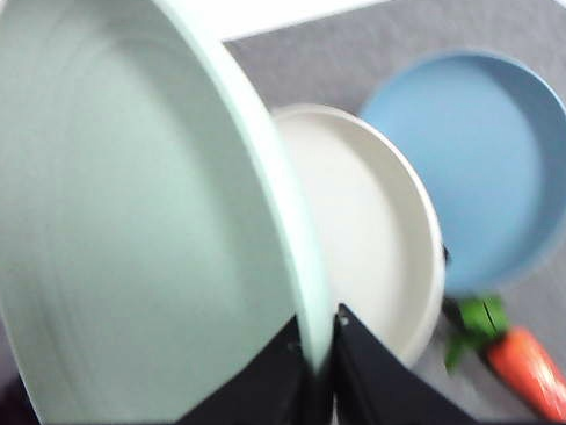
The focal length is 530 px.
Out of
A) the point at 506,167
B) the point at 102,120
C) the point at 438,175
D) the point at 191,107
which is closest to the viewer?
the point at 191,107

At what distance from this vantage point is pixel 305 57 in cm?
64.5

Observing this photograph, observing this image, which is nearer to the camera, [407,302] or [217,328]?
[217,328]

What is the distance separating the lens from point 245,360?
16.0 cm

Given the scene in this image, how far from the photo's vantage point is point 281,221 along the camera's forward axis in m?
0.096

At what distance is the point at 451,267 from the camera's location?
0.426m

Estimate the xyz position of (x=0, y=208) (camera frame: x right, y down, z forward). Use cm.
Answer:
(-11.3, -0.2, 22.3)

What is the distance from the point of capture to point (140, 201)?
179mm

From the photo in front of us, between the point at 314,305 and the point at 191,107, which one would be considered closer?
the point at 314,305

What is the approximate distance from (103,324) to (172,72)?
110mm

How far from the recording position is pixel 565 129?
1.175 ft

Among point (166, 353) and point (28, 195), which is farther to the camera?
point (28, 195)

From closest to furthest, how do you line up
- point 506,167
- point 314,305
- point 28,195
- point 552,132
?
1. point 314,305
2. point 28,195
3. point 552,132
4. point 506,167

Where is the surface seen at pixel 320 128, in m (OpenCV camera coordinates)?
(0.025, -0.055, 0.343)

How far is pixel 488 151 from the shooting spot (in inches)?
16.15

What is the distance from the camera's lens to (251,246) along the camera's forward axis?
0.482 ft

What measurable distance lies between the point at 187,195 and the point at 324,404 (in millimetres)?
80

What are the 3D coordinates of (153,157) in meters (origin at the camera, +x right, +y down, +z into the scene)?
(-0.040, -0.017, 0.170)

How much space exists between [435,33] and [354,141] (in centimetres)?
46.8

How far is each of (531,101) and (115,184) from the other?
315mm

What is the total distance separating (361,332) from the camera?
0.112 meters

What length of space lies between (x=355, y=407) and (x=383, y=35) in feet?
2.210
